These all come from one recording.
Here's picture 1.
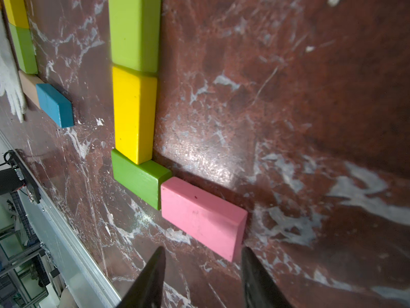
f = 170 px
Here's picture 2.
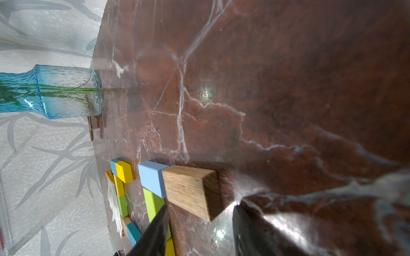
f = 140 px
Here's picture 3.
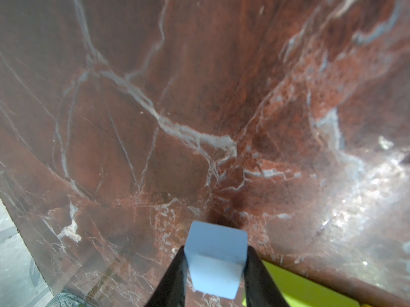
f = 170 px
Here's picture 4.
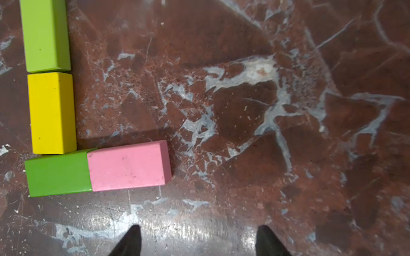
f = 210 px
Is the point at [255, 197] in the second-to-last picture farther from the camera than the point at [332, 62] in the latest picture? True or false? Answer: false
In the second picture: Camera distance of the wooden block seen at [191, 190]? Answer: 108 mm
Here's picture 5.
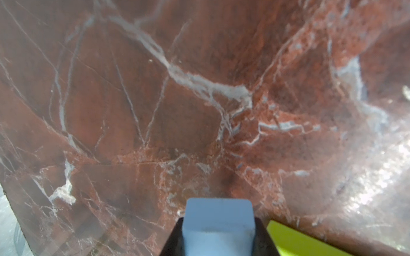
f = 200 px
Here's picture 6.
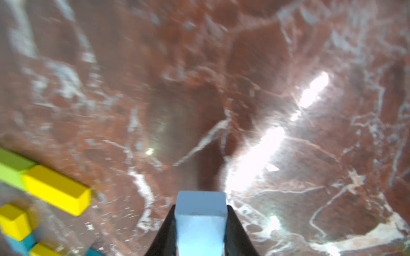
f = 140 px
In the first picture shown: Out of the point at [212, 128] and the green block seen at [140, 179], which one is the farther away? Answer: the green block seen at [140, 179]
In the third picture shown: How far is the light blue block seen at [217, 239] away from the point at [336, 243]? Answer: 61 mm
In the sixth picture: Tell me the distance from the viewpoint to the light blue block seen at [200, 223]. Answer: 77 mm
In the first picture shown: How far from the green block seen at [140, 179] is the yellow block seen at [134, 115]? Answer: 47 mm
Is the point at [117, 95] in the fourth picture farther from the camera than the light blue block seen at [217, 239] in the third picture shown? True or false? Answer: true
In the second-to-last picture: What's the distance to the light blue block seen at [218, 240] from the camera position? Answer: 79 mm
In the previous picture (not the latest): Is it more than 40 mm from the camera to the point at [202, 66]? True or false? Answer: true
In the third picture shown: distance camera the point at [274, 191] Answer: 84 mm
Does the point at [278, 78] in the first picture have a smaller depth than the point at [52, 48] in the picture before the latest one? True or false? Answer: true
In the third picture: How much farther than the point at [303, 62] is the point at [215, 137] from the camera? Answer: 24 mm
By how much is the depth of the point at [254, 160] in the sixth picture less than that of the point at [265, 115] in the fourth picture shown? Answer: 45 mm
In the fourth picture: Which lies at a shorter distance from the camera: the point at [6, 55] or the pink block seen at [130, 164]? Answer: the pink block seen at [130, 164]
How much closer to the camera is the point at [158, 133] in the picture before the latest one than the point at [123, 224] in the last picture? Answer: 57 mm
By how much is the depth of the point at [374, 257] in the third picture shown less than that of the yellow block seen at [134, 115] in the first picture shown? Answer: 38 mm
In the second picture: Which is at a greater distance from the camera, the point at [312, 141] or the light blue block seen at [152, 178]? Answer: the light blue block seen at [152, 178]
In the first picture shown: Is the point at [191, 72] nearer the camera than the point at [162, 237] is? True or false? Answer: true
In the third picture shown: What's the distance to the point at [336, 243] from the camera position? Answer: 84 mm
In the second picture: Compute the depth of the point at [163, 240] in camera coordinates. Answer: 82 mm
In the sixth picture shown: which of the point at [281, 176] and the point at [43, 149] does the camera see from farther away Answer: the point at [43, 149]
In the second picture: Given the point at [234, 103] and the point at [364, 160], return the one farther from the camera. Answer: the point at [234, 103]
